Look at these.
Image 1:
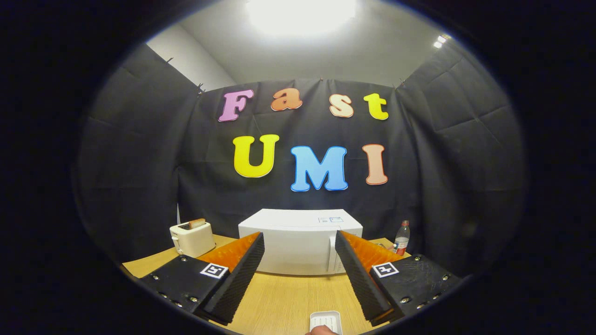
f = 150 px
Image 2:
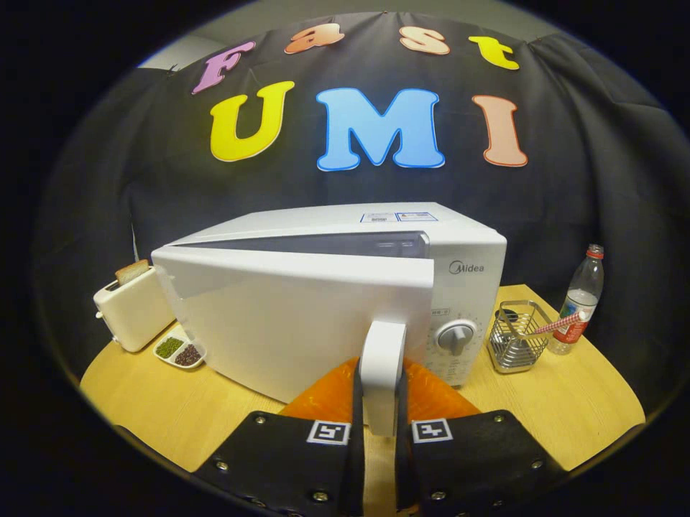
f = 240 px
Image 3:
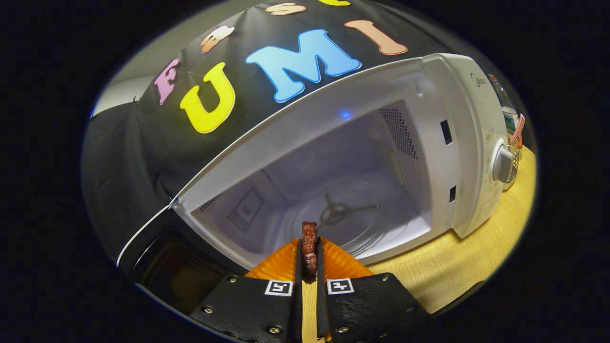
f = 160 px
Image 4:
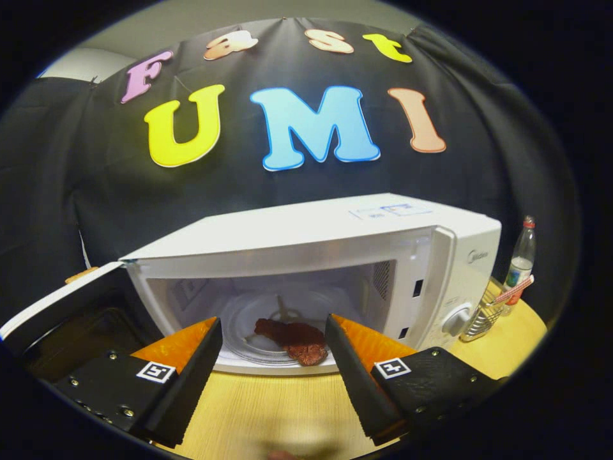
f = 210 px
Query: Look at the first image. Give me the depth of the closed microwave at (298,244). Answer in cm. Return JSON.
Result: {"value_cm": 41.9}
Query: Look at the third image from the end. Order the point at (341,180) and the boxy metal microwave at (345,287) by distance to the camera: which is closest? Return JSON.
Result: {"value": "boxy metal microwave at (345,287)"}
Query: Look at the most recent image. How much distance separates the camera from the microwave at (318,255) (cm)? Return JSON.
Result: {"value_cm": 14.8}
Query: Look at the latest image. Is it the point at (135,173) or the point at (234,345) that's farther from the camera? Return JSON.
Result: {"value": "point at (135,173)"}
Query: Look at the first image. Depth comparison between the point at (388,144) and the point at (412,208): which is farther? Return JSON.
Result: {"value": "point at (388,144)"}
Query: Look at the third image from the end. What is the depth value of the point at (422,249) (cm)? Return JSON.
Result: {"value_cm": 16.7}
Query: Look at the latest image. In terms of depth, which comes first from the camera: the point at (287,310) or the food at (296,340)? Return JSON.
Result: {"value": "food at (296,340)"}
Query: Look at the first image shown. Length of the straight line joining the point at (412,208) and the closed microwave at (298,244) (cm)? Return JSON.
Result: {"value_cm": 82.2}
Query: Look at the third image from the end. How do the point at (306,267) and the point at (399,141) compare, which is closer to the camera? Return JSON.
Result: {"value": "point at (306,267)"}
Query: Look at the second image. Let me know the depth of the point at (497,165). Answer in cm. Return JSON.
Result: {"value_cm": 52.7}
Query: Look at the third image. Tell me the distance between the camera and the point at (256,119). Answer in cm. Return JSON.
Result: {"value_cm": 50.1}
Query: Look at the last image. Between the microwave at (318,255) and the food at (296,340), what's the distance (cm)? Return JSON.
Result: {"value_cm": 19.0}
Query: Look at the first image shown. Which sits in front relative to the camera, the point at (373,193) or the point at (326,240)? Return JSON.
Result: {"value": "point at (326,240)"}
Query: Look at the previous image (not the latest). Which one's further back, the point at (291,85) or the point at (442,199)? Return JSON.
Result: {"value": "point at (291,85)"}
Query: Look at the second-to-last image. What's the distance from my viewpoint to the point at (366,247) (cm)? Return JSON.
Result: {"value_cm": 17.9}
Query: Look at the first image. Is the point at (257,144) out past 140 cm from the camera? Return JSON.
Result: {"value": false}
